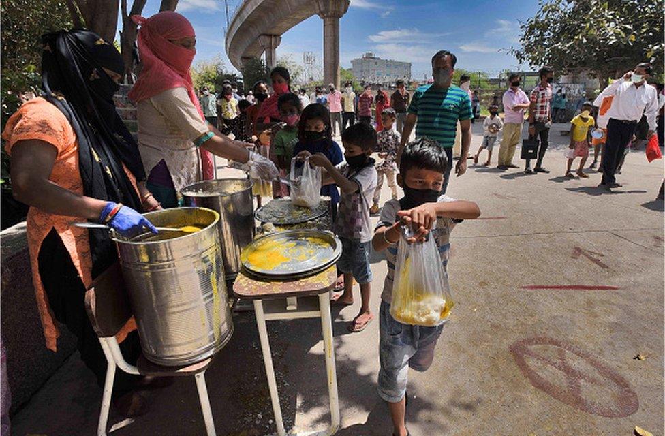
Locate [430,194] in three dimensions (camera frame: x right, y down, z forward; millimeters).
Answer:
(441, -106, 1667)

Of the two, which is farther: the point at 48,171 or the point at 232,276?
the point at 232,276

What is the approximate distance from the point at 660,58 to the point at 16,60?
520 inches

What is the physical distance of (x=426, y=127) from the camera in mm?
3812

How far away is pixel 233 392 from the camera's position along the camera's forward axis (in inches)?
84.5

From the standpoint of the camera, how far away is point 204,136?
204cm

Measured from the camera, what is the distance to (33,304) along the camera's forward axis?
6.83ft

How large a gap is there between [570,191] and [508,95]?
2.25m

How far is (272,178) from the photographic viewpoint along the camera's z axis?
226cm

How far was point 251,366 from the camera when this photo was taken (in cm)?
236

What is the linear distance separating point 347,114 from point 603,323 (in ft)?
35.9

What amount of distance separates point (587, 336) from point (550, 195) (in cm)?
379

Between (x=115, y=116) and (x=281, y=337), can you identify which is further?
(x=281, y=337)

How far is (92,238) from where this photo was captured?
166 centimetres

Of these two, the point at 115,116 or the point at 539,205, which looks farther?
the point at 539,205

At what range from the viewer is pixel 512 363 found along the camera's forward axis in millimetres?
2322

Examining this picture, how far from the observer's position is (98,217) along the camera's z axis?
1.50 metres

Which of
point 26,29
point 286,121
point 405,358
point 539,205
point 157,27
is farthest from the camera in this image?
point 26,29

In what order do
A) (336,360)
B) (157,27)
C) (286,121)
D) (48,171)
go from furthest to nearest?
(286,121) → (336,360) → (157,27) → (48,171)

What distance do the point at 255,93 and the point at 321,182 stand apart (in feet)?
11.7

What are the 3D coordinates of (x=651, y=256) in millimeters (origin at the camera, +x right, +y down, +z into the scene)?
(3144, 380, 3646)

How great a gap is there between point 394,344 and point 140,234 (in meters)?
1.21

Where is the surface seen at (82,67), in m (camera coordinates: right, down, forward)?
(-1.15, -0.69, 1.70)
